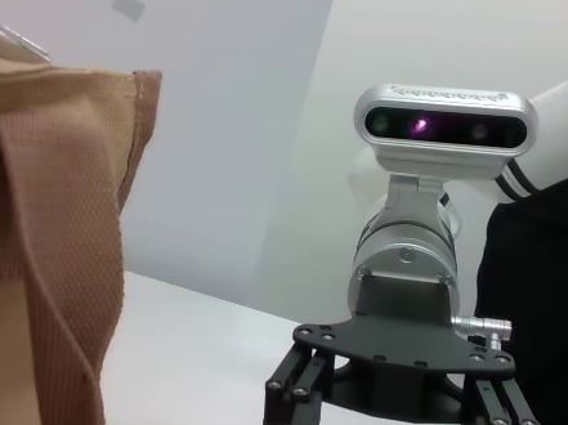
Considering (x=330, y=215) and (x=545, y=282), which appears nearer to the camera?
(x=545, y=282)

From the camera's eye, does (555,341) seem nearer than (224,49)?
No

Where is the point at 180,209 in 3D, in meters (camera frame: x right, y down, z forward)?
(-0.112, -0.004, 0.851)

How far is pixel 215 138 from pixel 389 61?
1149 millimetres

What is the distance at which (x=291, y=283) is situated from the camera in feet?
6.438

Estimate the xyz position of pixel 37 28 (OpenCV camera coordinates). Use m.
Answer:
(-0.250, -0.187, 0.797)

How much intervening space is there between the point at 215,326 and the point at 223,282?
0.393 ft

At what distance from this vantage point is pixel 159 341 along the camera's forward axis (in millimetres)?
676

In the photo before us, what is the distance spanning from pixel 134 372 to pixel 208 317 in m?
0.185

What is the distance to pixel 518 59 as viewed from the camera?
1912 millimetres

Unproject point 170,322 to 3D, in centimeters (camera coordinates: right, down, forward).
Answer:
(-10.6, 10.3, 72.9)

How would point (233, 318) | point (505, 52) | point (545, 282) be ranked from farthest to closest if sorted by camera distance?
1. point (505, 52)
2. point (545, 282)
3. point (233, 318)

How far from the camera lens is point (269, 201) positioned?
855 millimetres

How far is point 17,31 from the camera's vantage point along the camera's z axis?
0.795 metres

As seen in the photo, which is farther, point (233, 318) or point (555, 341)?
point (555, 341)

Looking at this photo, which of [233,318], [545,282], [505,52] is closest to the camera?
[233,318]

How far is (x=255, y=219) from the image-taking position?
33.83 inches

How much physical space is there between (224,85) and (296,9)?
0.351 feet

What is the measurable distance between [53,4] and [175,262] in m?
0.298

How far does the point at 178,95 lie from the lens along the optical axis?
0.820 m

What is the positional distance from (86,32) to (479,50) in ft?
4.282

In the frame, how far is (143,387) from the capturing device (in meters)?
0.580

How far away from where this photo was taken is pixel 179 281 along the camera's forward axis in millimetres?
871
